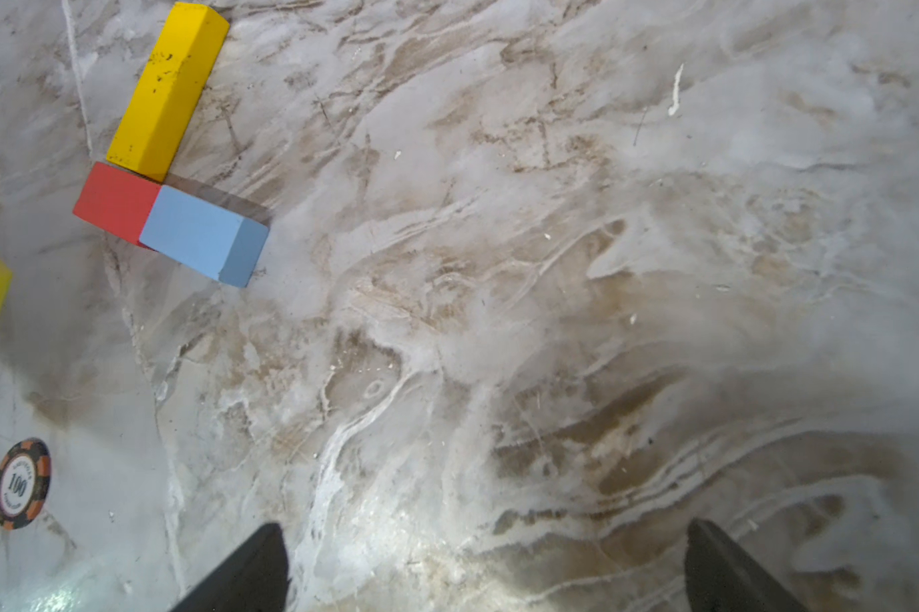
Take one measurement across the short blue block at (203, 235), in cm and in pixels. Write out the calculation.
True size ~ 2.7 cm
Opposite edges: (191, 266), (216, 206)
Apparent size = sqrt((216 - 191)**2 + (266 - 206)**2) = 65 px
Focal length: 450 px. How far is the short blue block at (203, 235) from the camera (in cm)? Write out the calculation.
Depth = focal length * true size / apparent size = 450 * 2.7 / 65 = 18.7 cm
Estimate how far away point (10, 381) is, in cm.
24.9
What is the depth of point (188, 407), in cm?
20.1
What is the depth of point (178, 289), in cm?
21.9
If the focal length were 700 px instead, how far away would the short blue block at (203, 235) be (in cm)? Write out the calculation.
Depth = focal length * true size / apparent size = 700 * 2.7 / 65 = 29.1 cm
